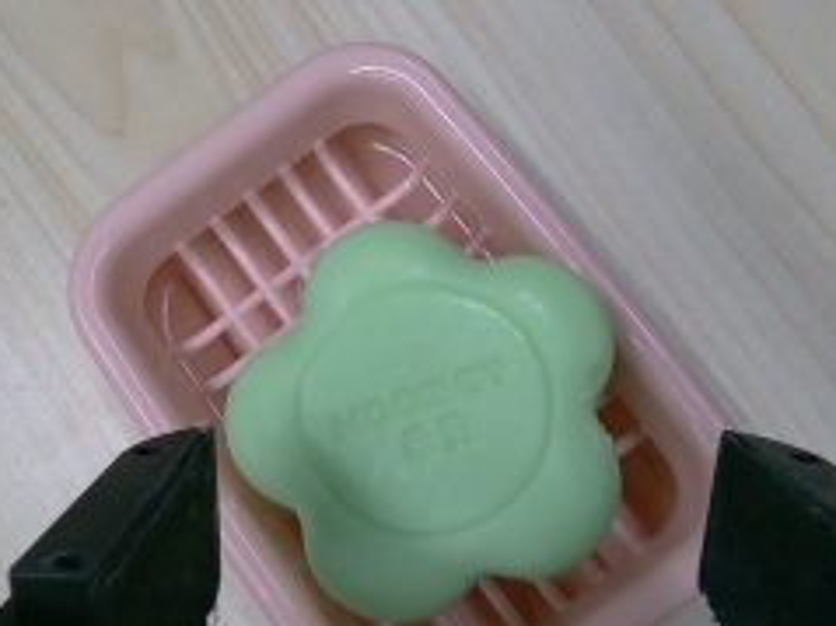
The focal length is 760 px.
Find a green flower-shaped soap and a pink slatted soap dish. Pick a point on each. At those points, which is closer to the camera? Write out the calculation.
Green flower-shaped soap: pixel (428, 417), depth ≈ 11.5 cm
Pink slatted soap dish: pixel (120, 264), depth ≈ 14.7 cm
Compare the depths: 11.5 < 14.7
Closer: green flower-shaped soap
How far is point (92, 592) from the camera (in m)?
0.065
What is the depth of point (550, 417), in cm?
11.4
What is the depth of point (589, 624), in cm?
12.9
